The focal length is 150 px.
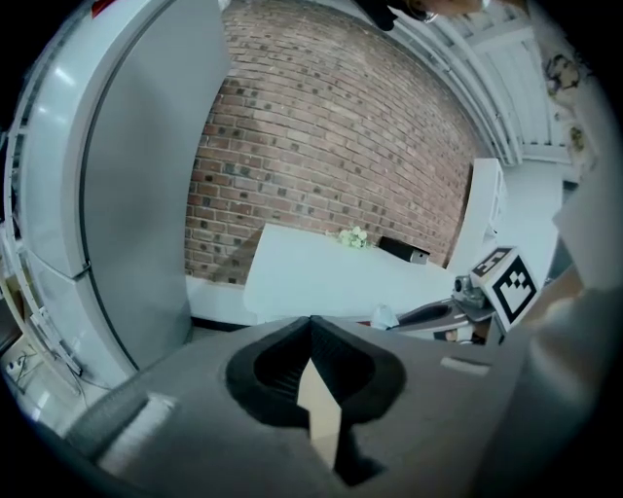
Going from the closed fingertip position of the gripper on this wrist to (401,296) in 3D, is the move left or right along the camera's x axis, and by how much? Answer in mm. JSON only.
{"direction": "right", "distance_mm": 202}

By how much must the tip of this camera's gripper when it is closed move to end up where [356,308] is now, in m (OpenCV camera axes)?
(0.066, 0.047, 0.116)

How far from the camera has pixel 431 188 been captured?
0.929 m

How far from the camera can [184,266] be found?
0.615 m

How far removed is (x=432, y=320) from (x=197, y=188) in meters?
0.907

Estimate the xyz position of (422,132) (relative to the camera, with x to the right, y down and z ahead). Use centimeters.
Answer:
(81.9, -85.0, 76.1)

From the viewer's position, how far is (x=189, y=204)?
0.591m

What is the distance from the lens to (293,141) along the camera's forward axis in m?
0.625

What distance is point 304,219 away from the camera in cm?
76.7

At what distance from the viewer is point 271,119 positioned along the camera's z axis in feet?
1.841

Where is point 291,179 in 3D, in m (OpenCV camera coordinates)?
(-0.100, -0.339, 0.686)

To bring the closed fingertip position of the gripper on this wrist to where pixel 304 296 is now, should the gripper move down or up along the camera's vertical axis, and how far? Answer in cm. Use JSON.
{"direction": "down", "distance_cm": 2.4}

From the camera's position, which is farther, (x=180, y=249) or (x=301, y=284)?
(x=180, y=249)

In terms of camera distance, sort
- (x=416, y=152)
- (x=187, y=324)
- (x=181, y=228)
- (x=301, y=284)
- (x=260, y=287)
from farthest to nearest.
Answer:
(x=416, y=152), (x=187, y=324), (x=181, y=228), (x=301, y=284), (x=260, y=287)

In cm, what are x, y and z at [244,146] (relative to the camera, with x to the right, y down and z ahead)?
(-31.5, -47.8, 57.8)

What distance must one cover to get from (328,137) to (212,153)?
22.75 inches

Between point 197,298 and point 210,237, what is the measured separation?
0.392 metres

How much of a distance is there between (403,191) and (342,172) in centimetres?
47.6

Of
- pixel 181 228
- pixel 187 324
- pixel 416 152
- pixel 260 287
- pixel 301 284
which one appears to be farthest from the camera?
pixel 416 152

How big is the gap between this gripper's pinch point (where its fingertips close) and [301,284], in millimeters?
152

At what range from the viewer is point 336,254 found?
20.07 inches

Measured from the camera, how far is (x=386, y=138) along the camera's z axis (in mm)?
723

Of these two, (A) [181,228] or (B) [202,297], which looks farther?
(B) [202,297]

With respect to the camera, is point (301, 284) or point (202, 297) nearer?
point (301, 284)

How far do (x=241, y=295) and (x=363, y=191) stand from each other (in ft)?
3.053

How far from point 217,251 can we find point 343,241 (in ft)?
2.137

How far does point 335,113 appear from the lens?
24.23 inches
